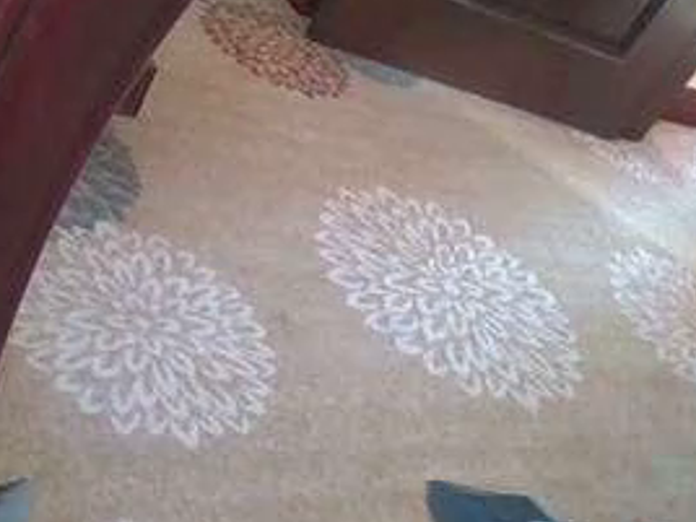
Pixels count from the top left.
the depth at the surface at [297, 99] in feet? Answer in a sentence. It's roughly 5.7 ft from the lens.
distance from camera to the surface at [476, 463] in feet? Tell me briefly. Looks like 4.1 ft.
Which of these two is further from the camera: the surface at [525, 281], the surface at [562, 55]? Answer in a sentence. It's the surface at [562, 55].
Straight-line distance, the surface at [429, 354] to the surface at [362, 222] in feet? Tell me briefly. Approximately 0.9 ft.
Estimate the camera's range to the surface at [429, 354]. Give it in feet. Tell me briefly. Around 4.5 ft.
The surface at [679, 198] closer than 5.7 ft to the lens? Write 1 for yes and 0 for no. 0
